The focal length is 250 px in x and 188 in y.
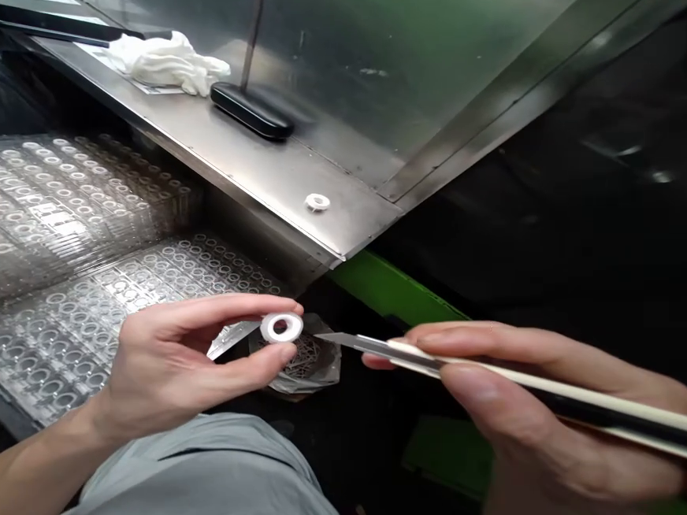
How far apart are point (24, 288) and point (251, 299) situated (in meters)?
0.537

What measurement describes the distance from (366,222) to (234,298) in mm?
202

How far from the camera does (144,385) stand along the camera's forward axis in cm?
9.7

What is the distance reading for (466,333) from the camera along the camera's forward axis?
0.365 feet

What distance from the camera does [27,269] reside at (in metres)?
0.291

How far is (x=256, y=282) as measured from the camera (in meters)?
0.568

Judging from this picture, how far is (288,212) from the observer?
24.2 cm

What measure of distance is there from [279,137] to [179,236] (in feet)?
1.317

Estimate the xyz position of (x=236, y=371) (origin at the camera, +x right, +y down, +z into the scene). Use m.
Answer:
(-0.054, 0.077, 0.113)

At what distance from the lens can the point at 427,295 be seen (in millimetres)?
596

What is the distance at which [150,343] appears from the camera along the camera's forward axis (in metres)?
0.099

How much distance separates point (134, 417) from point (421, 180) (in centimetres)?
34.9

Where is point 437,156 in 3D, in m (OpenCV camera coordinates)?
(0.090, -0.134, 0.284)

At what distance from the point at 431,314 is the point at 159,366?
60.2 centimetres

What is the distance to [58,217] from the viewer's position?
326mm

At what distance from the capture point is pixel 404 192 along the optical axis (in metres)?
0.318

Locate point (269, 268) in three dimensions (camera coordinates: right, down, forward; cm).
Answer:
(-18.2, 3.5, 57.7)

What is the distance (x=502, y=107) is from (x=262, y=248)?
47.7 cm
